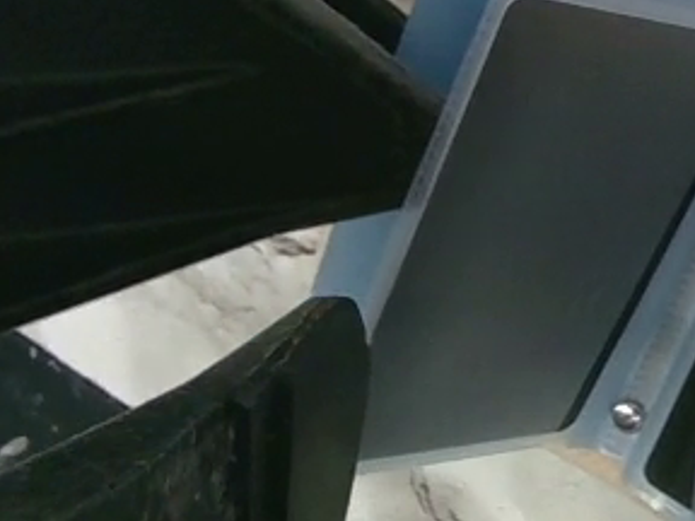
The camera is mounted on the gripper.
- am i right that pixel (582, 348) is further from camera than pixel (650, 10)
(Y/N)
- Y.
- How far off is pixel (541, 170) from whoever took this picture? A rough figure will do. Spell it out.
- Fifteen centimetres.
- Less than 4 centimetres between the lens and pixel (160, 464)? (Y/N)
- N.
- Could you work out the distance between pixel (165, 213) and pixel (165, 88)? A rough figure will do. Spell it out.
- Two centimetres.
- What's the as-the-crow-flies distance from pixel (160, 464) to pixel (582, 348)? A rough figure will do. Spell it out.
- Eleven centimetres.
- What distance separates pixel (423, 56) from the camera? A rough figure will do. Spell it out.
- Fourteen centimetres.
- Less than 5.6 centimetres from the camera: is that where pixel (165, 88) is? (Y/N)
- N.
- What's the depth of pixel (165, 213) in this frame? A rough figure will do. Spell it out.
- Fourteen centimetres.
